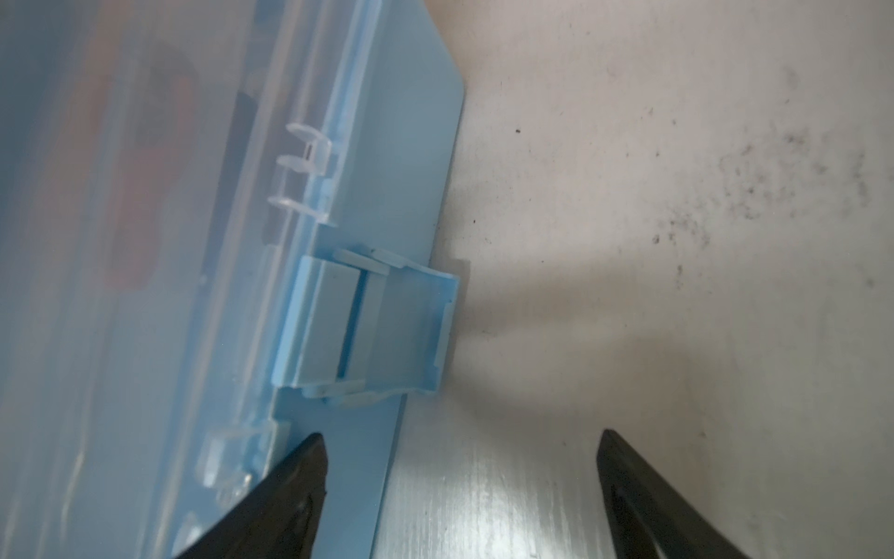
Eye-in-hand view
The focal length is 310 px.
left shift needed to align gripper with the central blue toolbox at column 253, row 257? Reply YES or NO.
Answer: YES.
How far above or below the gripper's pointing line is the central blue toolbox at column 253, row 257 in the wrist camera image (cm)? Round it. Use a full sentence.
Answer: In the gripper frame, the vertical correction needed to align with the central blue toolbox at column 253, row 257 is 6 cm up.
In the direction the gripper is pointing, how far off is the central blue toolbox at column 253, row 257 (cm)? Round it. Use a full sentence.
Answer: The gripper's remaining advance to be level with the central blue toolbox at column 253, row 257 is 1 cm.
